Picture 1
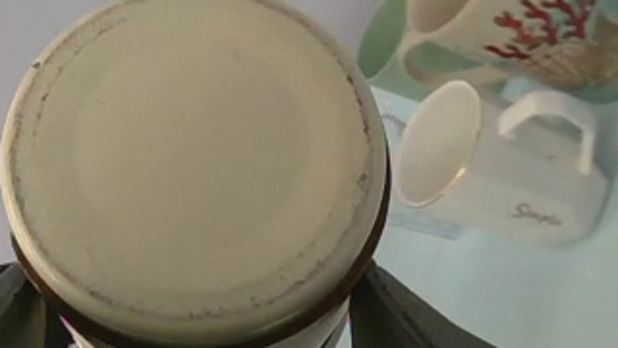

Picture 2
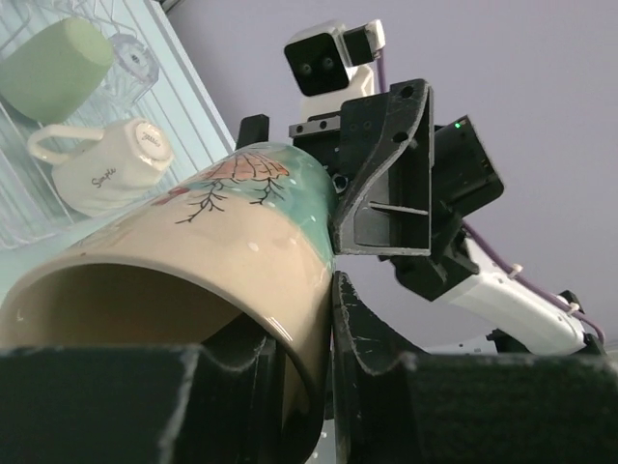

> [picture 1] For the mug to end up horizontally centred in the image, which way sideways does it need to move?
Left
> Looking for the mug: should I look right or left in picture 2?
Left
